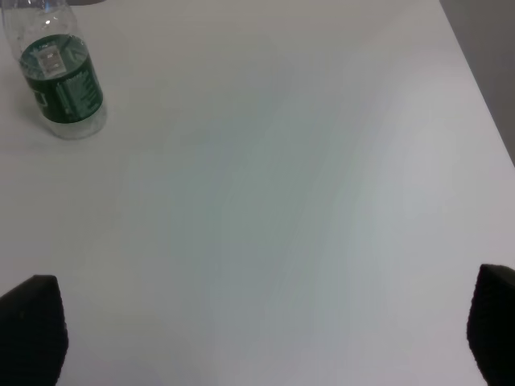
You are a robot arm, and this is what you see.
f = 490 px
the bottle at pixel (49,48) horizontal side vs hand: Left
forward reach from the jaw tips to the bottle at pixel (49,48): 11.2 in
